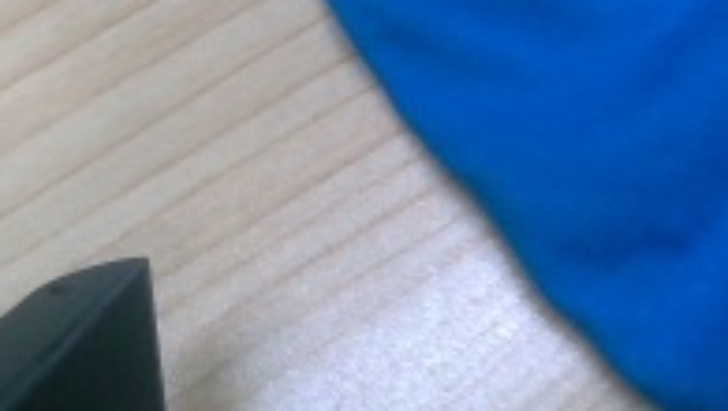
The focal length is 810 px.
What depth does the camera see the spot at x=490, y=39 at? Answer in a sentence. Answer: The range from the camera to the spot at x=490, y=39 is 12.3 centimeters.
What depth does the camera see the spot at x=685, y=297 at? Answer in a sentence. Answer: The range from the camera to the spot at x=685, y=297 is 10.4 centimeters.
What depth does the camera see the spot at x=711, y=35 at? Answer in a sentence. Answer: The range from the camera to the spot at x=711, y=35 is 11.9 centimeters.
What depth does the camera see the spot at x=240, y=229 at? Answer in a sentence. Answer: The range from the camera to the spot at x=240, y=229 is 11.7 centimeters.
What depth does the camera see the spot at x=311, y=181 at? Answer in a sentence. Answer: The range from the camera to the spot at x=311, y=181 is 11.9 centimeters.
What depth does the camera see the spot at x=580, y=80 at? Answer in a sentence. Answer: The range from the camera to the spot at x=580, y=80 is 11.8 centimeters.
